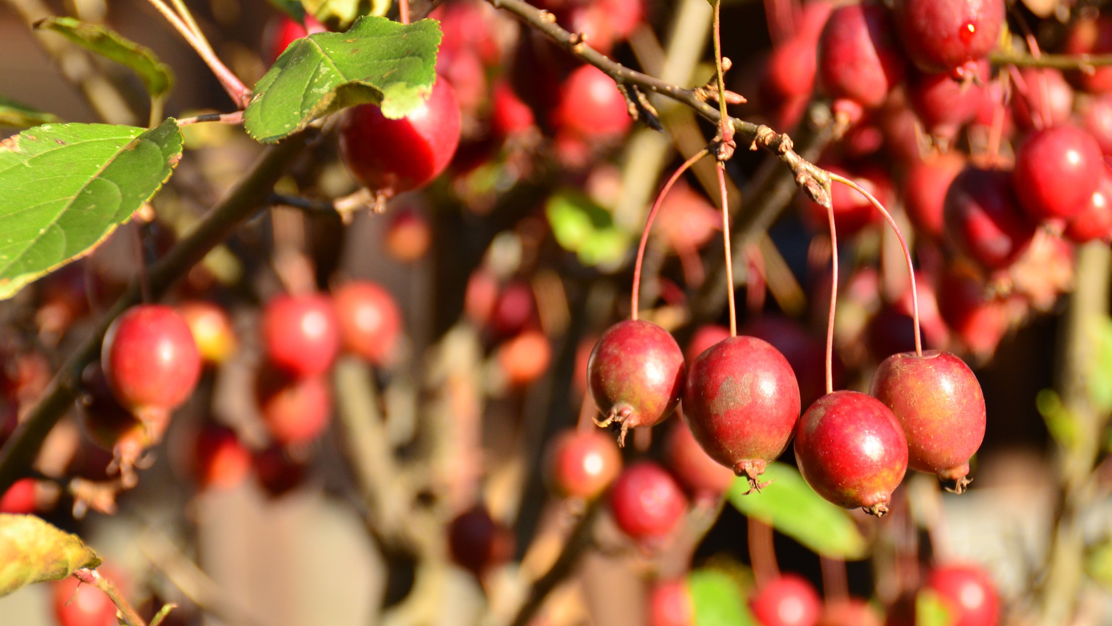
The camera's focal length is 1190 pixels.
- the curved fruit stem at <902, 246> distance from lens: 8.3 in
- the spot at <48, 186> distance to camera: 6.6 in
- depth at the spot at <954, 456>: 7.3 in
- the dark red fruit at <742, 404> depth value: 7.1 in
